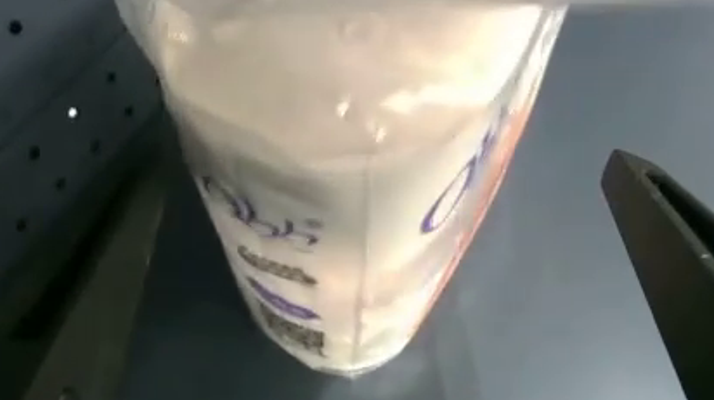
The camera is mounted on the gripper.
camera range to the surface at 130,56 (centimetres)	28.4
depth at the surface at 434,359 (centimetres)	22.3
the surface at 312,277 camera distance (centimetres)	13.2
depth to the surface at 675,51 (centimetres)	29.8
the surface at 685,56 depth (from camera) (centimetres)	29.5
